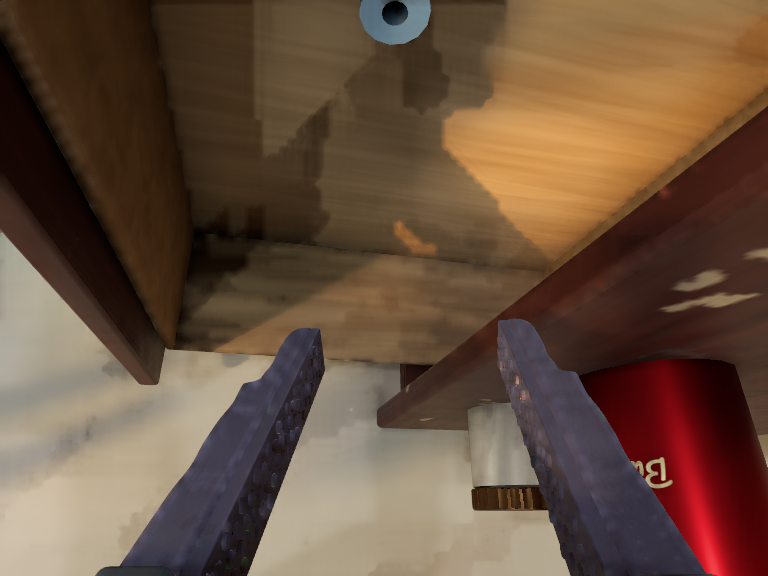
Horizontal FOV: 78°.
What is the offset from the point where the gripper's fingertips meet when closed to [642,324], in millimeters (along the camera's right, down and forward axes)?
(109, -3, 52)

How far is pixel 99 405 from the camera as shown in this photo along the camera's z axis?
0.499 metres

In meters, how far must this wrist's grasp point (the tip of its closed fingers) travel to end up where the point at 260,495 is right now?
0.079

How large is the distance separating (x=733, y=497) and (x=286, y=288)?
39.1 centimetres

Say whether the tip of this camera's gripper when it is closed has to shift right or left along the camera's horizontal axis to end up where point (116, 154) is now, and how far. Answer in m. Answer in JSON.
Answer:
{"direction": "left", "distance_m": 0.145}

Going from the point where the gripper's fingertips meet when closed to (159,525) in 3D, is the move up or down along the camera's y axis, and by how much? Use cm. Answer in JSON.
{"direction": "down", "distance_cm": 2.2}

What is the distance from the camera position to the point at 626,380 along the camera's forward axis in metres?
0.277

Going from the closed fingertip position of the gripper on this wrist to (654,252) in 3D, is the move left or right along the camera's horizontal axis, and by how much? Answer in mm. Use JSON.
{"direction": "right", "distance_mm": 81}

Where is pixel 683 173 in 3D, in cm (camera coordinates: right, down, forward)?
(9.3, -3.6, 14.9)

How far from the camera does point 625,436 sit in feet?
0.883

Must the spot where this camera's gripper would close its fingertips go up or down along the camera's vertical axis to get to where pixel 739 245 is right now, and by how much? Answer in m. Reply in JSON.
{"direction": "up", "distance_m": 0.034}

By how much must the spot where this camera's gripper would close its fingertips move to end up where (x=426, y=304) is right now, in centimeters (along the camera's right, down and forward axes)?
(3.8, -0.2, 36.2)

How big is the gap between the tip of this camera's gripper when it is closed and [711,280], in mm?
114

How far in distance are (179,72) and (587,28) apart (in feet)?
0.849

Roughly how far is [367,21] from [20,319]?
508mm

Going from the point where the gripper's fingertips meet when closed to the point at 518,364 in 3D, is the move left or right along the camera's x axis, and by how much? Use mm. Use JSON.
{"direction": "right", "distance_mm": 28}

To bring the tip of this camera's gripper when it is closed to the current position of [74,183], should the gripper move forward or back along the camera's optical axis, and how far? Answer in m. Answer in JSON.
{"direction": "forward", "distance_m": 0.054}

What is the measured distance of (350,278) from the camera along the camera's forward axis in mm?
519

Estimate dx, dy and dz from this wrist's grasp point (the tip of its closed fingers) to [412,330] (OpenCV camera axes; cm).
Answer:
(2.2, 2.5, 34.5)

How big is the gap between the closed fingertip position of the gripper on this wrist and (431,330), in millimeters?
354
